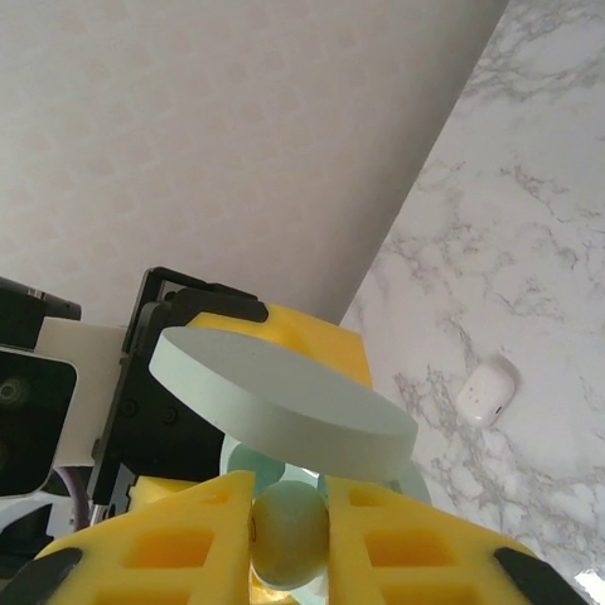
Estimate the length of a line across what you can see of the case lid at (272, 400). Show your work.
Actual span ≈ 5.1 cm
Endpoints: (154, 353), (411, 455)
Span in pixels = sqrt((411 - 154)^2 + (455 - 353)^2) = 277 px
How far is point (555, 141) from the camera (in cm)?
48.9
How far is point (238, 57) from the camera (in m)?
0.60
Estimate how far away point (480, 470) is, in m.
0.46
